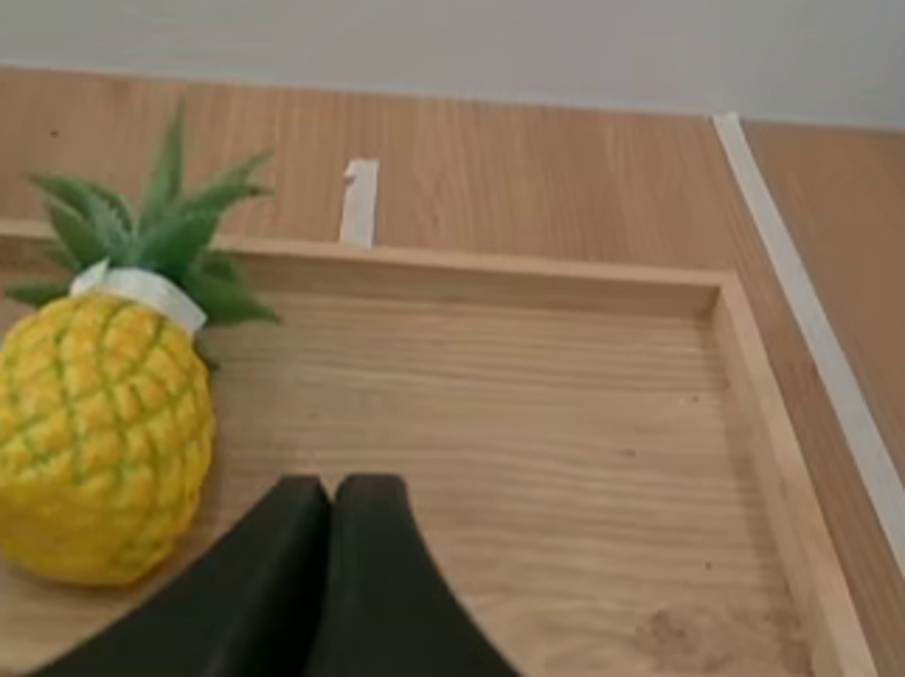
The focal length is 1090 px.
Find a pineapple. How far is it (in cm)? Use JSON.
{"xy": [77, 448], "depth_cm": 23.2}
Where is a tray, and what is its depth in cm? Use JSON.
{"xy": [583, 425], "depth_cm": 32.5}
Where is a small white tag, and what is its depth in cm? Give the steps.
Position in the image: (133, 285)
Endpoints: (83, 273), (205, 316)
Apparent size = √((205 - 83)² + (316 - 273)²) = 129 px
Real size ≈ 3.3 cm
Depth = focal length × real size / apparent size = 1090 × 3.3 / 129 = 27.9 cm
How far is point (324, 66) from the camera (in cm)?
49.0
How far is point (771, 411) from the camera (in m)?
0.32
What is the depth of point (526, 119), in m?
0.49
